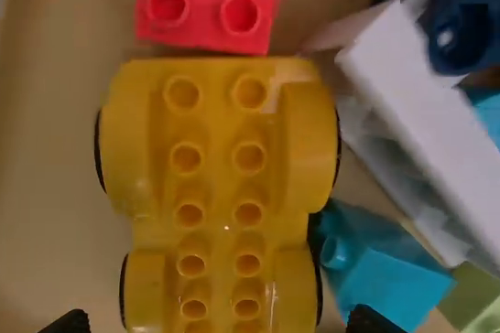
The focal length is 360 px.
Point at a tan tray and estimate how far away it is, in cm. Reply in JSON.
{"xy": [46, 243], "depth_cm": 13.3}
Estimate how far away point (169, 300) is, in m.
0.100
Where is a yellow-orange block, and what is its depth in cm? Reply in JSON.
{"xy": [219, 147], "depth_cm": 8.7}
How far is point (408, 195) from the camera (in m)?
0.112
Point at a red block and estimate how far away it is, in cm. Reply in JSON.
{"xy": [208, 11], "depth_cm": 8.5}
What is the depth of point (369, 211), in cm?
12.2
